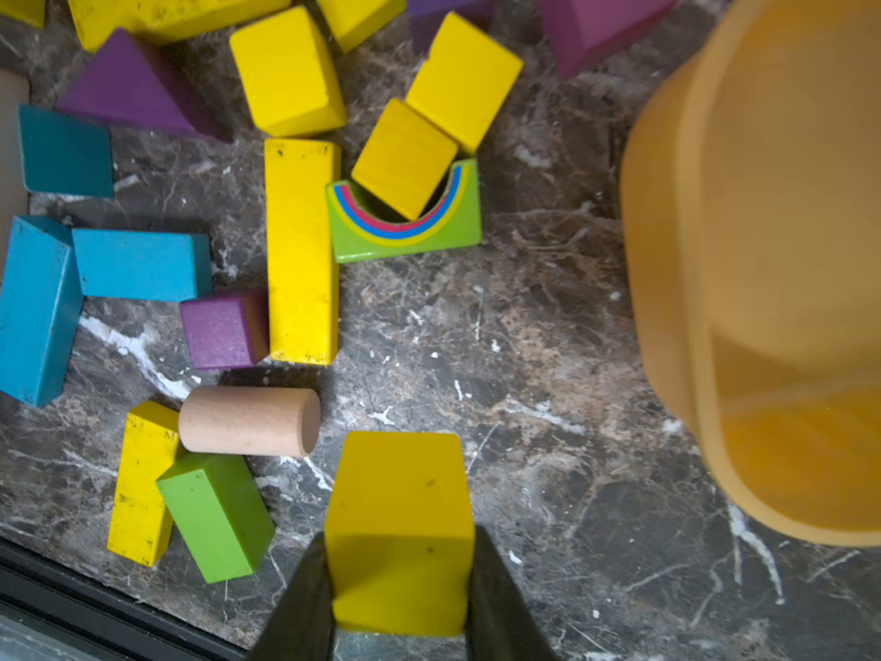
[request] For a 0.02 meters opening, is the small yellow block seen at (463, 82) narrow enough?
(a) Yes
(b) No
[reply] b
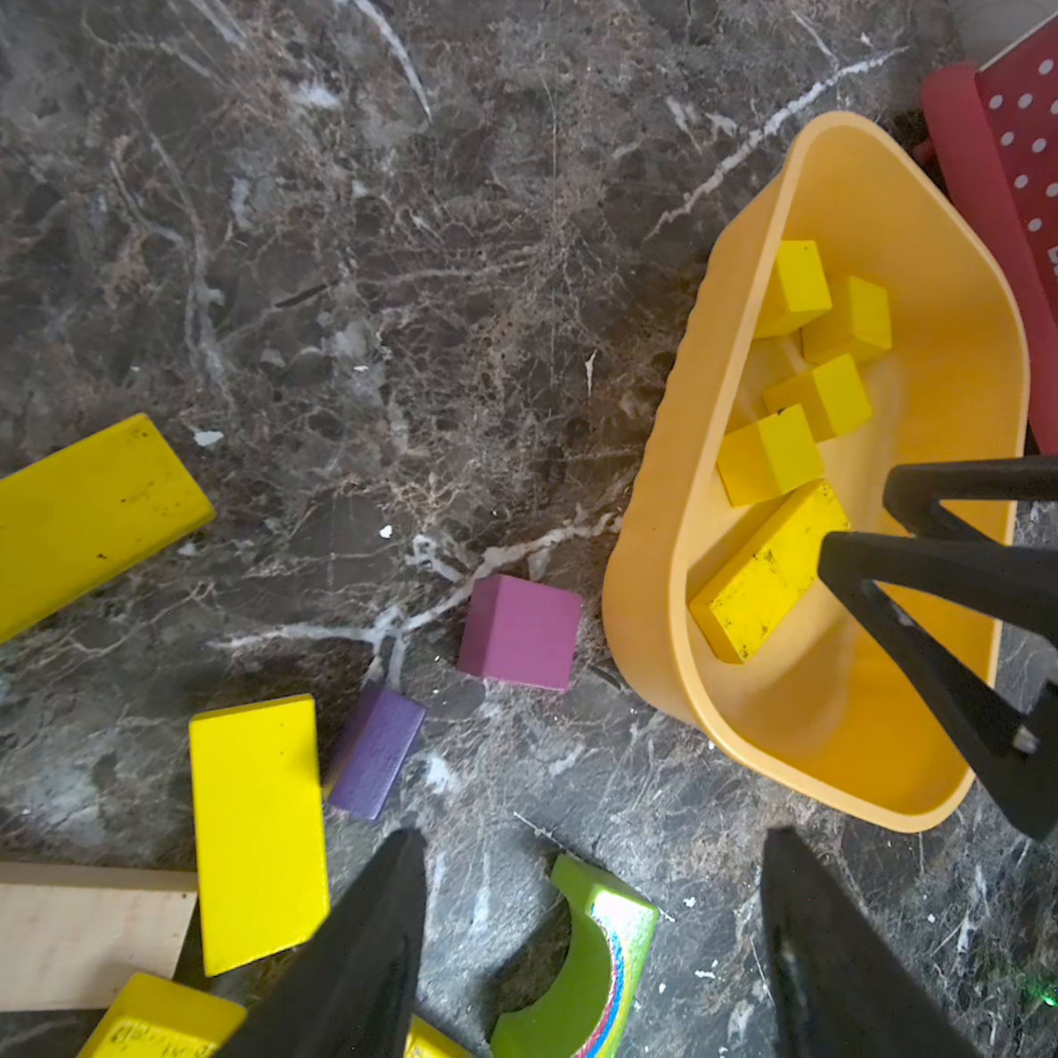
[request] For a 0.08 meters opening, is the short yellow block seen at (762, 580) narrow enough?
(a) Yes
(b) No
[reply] a
